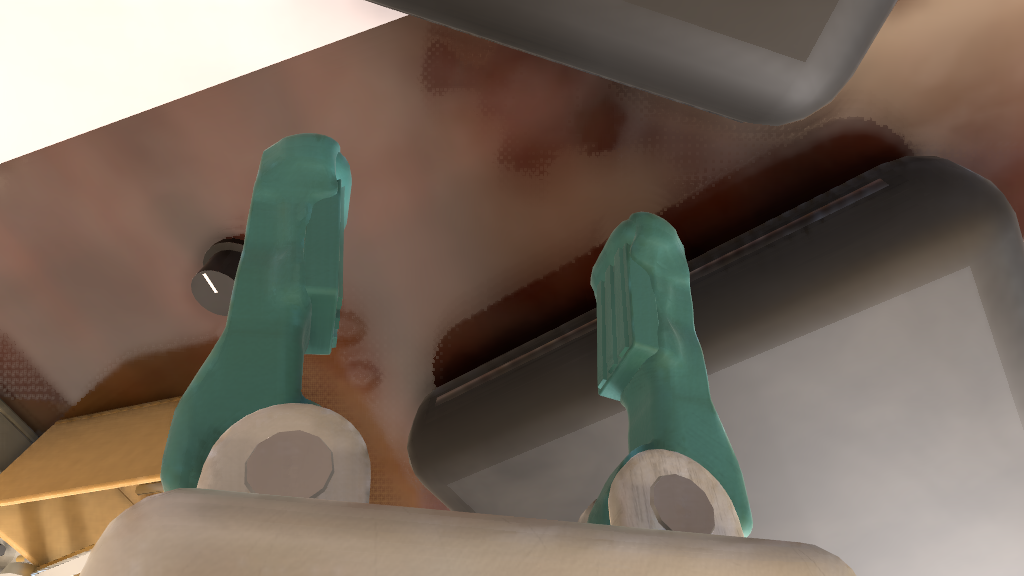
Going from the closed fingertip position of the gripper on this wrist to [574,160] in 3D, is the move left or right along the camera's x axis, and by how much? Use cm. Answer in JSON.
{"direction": "right", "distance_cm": 2.6}

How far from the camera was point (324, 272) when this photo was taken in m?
0.086

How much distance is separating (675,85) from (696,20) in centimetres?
1.5

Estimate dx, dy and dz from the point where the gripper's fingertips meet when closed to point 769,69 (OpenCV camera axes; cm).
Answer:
(6.3, -3.2, -0.2)

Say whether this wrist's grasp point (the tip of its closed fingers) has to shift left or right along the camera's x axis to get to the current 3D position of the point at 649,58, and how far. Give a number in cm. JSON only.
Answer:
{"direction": "right", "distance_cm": 3.7}

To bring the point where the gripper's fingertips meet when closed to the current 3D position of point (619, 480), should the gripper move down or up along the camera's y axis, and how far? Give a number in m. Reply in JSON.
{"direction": "down", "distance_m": 0.041}

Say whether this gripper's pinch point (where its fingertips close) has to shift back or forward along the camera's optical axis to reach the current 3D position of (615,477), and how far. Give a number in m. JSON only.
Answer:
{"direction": "back", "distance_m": 0.045}

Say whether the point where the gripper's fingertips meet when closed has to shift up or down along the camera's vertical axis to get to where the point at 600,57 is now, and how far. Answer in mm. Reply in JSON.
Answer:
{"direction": "up", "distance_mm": 37}

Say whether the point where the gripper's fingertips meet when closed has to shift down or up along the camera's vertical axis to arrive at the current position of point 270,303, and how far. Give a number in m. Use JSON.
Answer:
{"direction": "down", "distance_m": 0.017}

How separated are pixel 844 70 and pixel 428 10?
94mm

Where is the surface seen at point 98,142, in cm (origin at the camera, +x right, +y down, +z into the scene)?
(-13.8, -4.9, 18.3)

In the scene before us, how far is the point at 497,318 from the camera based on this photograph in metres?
0.208

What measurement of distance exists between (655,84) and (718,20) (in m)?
0.019

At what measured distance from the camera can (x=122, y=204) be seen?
0.639ft

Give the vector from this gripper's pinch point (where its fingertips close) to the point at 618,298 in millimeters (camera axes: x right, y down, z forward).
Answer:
(28, 17, -13)

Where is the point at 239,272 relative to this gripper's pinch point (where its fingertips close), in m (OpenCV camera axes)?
(-0.034, 0.013, -0.040)

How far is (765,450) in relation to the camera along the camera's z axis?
0.171 m

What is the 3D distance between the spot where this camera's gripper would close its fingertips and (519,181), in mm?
61

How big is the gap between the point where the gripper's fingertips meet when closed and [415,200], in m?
0.070

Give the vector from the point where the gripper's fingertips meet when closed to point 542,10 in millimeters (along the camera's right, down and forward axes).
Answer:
(13, -44, -4)
